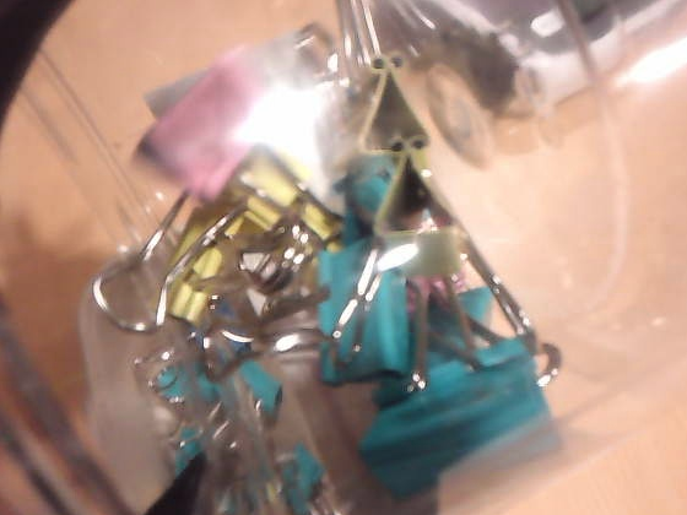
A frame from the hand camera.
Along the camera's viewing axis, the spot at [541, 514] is 21.4 cm out.
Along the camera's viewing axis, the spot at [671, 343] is 22.6 cm out.
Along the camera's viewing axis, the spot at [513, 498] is 21.5 cm out.
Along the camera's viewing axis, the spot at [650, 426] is 23.0 cm out.
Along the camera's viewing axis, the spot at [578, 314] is 22.7 cm out.
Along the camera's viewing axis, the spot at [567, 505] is 21.5 cm out.
